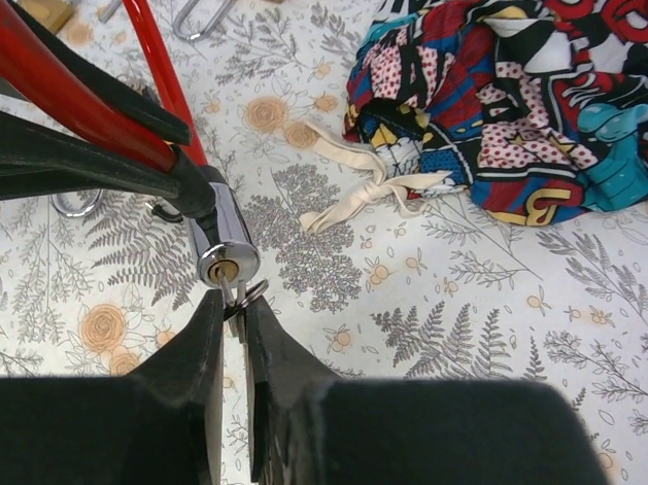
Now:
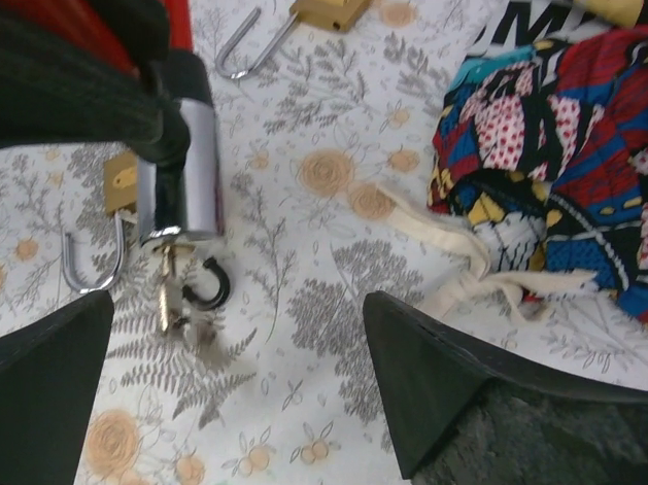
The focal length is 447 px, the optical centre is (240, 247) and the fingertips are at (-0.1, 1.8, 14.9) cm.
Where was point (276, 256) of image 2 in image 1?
[228, 180]
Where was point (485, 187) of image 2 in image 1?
[382, 119]
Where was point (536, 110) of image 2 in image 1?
[409, 56]
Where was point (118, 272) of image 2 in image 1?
[99, 199]
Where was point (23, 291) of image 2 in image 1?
[16, 220]
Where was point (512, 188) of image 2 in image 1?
[402, 119]
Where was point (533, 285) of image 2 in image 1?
[412, 184]
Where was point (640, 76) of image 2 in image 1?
[475, 32]
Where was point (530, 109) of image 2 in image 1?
[404, 55]
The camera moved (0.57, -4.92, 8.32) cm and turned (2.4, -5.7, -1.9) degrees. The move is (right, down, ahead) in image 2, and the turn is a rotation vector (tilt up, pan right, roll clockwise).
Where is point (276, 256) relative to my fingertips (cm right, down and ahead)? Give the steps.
In image 1: (228, 180)
Lens distortion: small
Without the rotation = (228, 180) rotated by (-2.4, 5.7, 1.9) degrees = (274, 199)
Parallax in y = 199 - 256 = -57 px
Pixels from centre = 199 - 247 = -48 px
Depth = (focal length · move down - pixels from centre · move ahead) / parallax = (447 · (-4.92) - (-48) · 8.32) / (-57) = (-2199.24 - (-399.36)) / (-57) = -1799.88 / (-57) = 31.6 cm
Right of the camera = (x - centre x) · depth / focal length = (276 - 240) · 31.6 / 447 = 2.5 cm
Down from the camera = (y - centre y) · depth / focal length = (256 - 247) · 31.6 / 447 = 0.6 cm
Offset = (right, down, depth) - fingertips = (2.5, 0.6, 31.6) - (-0.1, 1.8, 14.9) = (2.6, -1.2, 16.7) cm
Is that point where the fingertips would close? no
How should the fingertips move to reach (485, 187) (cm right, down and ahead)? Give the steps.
In image 1: (382, 119)
Lens distortion: small
Without the rotation = (382, 119) rotated by (-2.4, 5.7, 1.9) degrees = (435, 140)
Parallax in x = 435 - 485 = -50 px
Pixels from centre = 435 - 240 = 195 px
Depth = (focal length · move right - pixels from centre · move ahead) / parallax = (447 · 0.57 - 195 · 8.32) / (-50) = (254.79 - 1622.4) / (-50) = -1367.61 / (-50) = 27.4 cm
Right of the camera ≈ 15.2 cm
Down from the camera ≈ -3.6 cm
Offset = (right, down, depth) - fingertips = (15.2, -3.6, 27.4) - (-0.1, 1.8, 14.9) = (15.3, -5.4, 12.5) cm
Is that point where the fingertips would close? no
